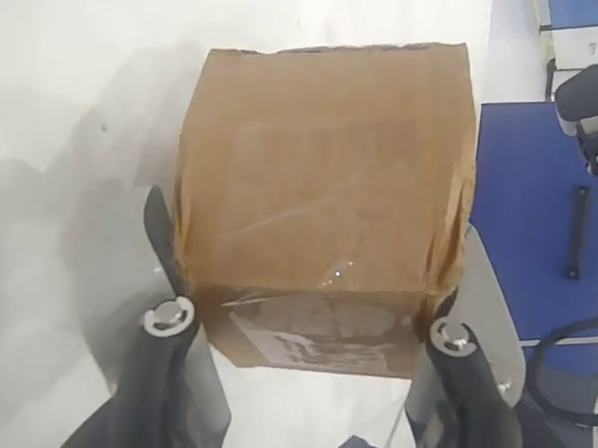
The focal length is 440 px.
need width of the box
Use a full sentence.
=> Edge to edge, the box spans 2.9 inches.
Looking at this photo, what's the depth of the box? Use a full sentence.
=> Along the camera's viewing axis, the box is 4.3 inches out.
